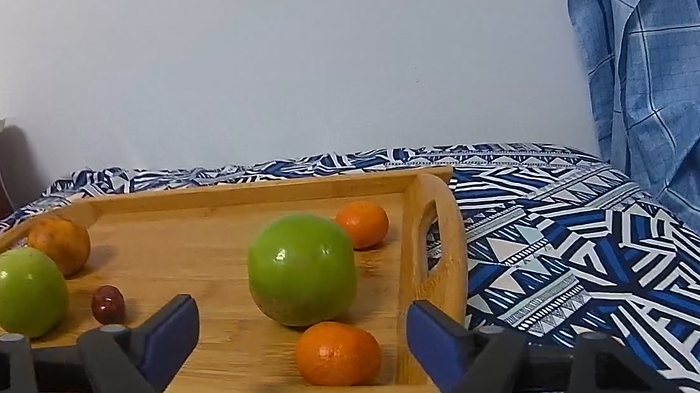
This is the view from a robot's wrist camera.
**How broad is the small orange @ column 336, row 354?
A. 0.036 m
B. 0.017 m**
A

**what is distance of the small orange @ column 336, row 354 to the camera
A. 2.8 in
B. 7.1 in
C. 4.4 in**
B

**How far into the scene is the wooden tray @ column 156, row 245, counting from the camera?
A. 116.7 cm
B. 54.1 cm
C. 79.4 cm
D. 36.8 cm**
D

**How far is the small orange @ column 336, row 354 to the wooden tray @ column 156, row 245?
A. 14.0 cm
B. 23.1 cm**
B

